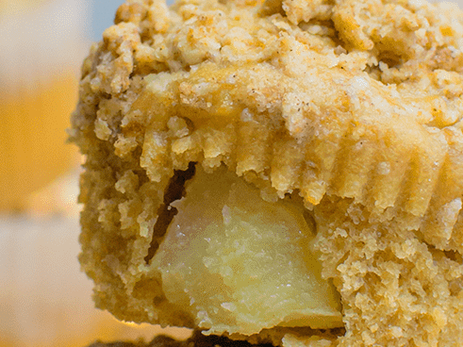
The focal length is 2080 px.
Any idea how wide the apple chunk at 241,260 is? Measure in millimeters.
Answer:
25 mm
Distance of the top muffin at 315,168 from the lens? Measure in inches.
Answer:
9.6 in
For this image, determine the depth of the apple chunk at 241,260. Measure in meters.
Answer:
0.250 m
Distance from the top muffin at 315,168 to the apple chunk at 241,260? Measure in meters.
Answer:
0.015 m
